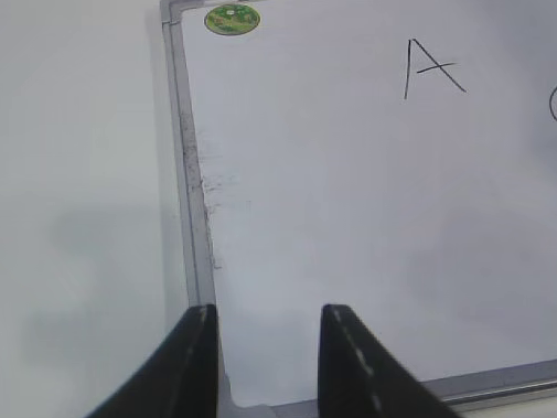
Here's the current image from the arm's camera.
- Figure out whether pixel (209, 131) or pixel (393, 267) is nearer the camera. Answer in a sentence.
- Comparing pixel (393, 267) and pixel (209, 131), the smaller distance from the camera belongs to pixel (393, 267).
- Which lies at a shorter distance from the camera: pixel (548, 171) or pixel (236, 51)? Answer in a sentence.
- Pixel (548, 171) and pixel (236, 51) differ in depth, and the closer of them is pixel (548, 171).
- I want to know how far pixel (151, 310) is from the camera. Answer in a sentence.
- The photo places pixel (151, 310) at a depth of 35.8 centimetres.
- Give the depth of pixel (470, 14) relative to the camera. Answer in a sentence.
- The range from the camera to pixel (470, 14) is 54.9 centimetres.
- Estimate the true distance between pixel (470, 14) and pixel (393, 267). Answer in a sentence.
- A straight line from pixel (470, 14) to pixel (393, 267) would be 31.5 centimetres long.
- what is distance of pixel (499, 160) to the camera
Answer in a sentence.
- Relative to the camera, pixel (499, 160) sits at a depth of 43.0 centimetres.
